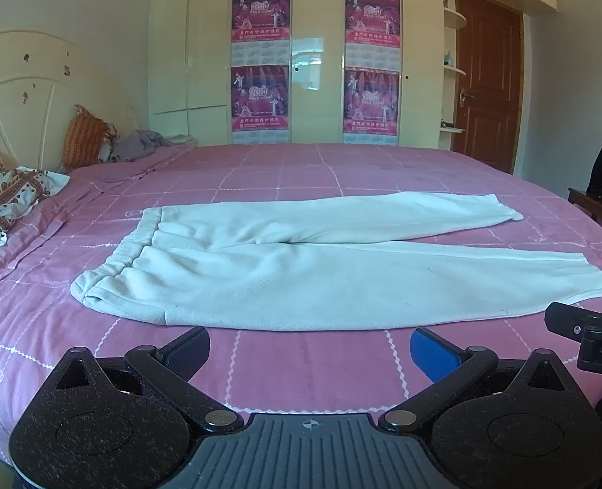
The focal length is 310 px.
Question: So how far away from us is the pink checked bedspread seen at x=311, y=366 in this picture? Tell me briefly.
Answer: It's roughly 0.262 meters from the lens.

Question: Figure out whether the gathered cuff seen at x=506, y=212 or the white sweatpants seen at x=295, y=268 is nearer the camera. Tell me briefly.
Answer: It looks like the white sweatpants is nearer.

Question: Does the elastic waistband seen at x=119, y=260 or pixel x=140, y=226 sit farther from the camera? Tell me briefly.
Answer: Pixel x=140, y=226 sits farther back.

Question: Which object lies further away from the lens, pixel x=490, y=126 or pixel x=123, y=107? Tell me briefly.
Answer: I think pixel x=490, y=126.

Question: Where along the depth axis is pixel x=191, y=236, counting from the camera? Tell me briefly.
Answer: It's roughly 0.503 meters from the lens.

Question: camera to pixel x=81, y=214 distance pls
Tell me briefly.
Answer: Roughly 0.668 meters from the viewpoint.

